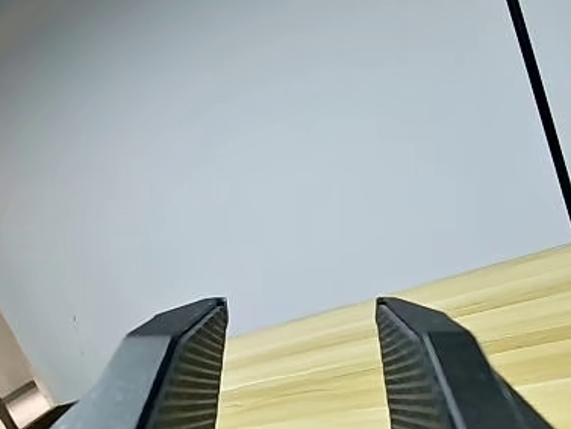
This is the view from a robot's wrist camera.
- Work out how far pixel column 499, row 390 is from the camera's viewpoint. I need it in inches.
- Roughly 2.5 in.
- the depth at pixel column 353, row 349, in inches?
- Maybe 27.7 in.
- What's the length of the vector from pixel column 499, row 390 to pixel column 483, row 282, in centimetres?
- 75.0 cm
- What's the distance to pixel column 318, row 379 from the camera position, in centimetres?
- I'd estimate 64.2 cm.
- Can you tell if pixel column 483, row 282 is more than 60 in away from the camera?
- Nope.
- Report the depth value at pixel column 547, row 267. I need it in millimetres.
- It's about 690 mm away.
